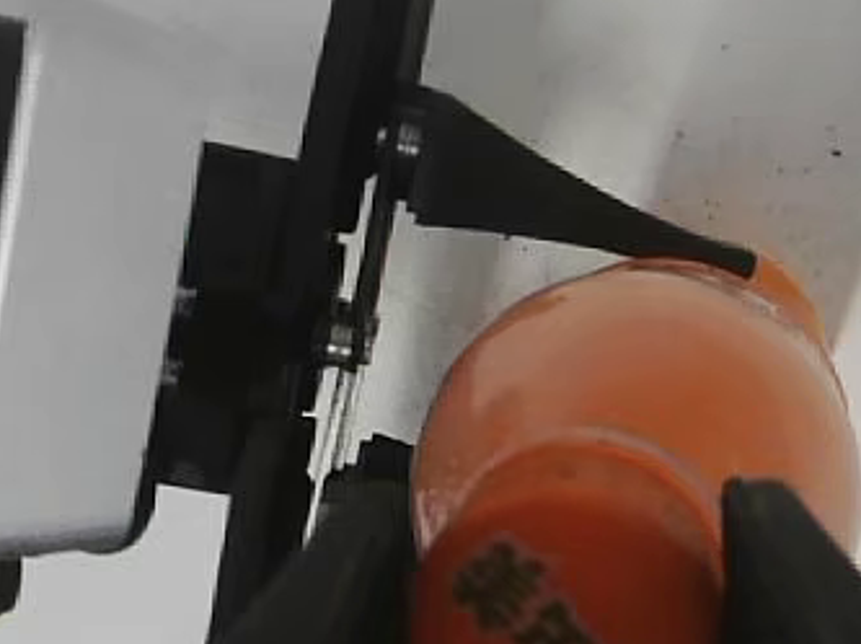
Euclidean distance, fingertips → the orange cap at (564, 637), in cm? 0.9cm
